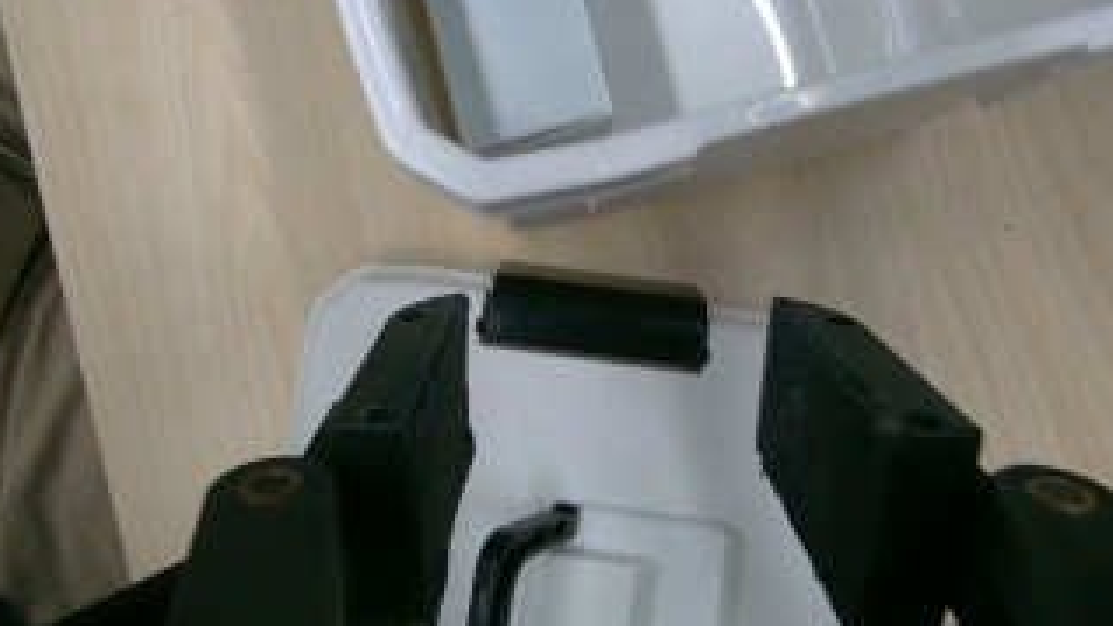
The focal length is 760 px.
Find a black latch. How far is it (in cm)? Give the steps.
Pixel: (596, 313)
Edge pixels: (488, 301), (710, 331)
Span in pixels = sqrt((710 - 488)**2 + (331 - 301)**2) = 224 px
Real span ~ 6.8 cm
Depth = focal length * real span / span in pixels = 760 * 6.8 / 224 = 23.1 cm
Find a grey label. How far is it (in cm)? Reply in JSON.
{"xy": [502, 12], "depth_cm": 17.1}
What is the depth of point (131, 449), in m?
0.256
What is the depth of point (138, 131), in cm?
26.1
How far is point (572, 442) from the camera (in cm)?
23.1
